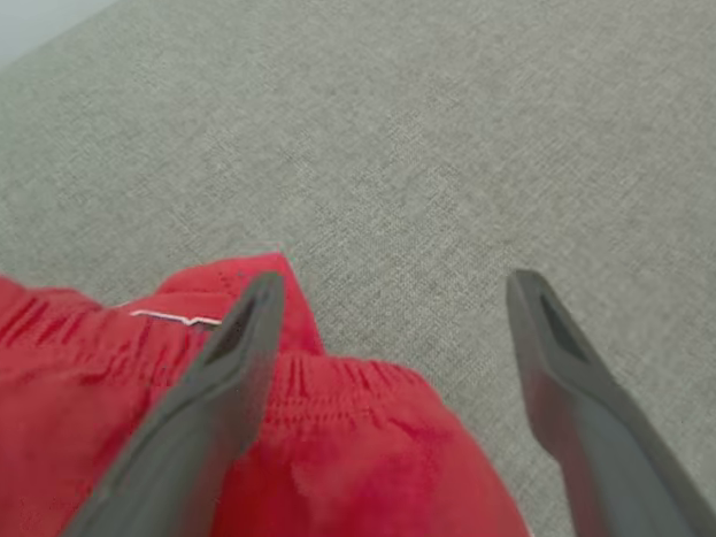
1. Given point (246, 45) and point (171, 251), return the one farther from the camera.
point (246, 45)
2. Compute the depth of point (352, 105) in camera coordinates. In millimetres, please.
approximately 219 mm
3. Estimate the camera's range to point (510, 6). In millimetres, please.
approximately 239 mm
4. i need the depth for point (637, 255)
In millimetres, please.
approximately 176 mm
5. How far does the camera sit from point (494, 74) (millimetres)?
approximately 220 mm
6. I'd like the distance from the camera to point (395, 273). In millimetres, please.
approximately 180 mm
